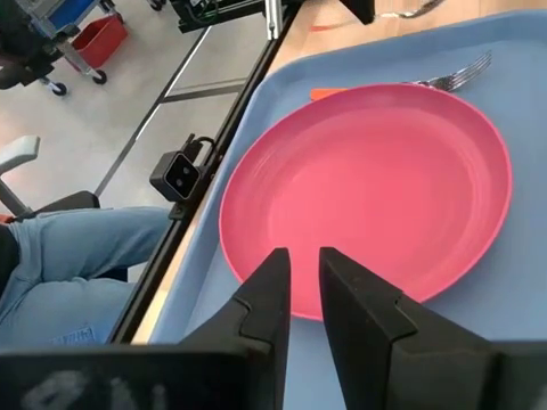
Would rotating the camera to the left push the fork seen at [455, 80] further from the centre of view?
yes
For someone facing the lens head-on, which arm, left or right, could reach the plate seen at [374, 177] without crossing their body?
left
